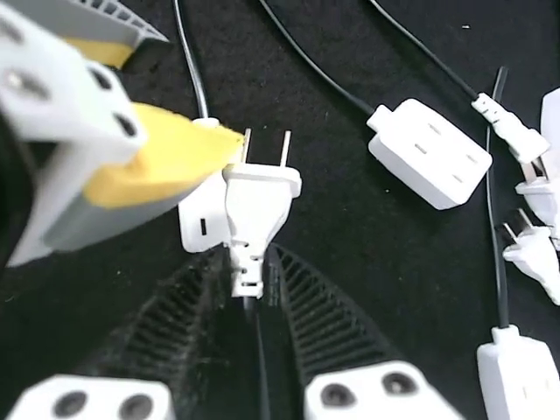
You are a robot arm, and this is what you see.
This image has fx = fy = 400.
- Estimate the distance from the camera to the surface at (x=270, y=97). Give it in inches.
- Depth: 7.5 inches.
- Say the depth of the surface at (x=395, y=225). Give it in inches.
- Looks like 7.7 inches.
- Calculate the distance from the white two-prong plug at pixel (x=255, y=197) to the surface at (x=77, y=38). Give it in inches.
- roughly 2.5 inches
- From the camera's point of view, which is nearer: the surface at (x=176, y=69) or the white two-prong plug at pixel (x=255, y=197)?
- Closer: the white two-prong plug at pixel (x=255, y=197)
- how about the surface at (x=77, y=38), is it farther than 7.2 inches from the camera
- No.
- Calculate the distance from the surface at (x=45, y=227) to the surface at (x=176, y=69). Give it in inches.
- Approximately 5.4 inches.
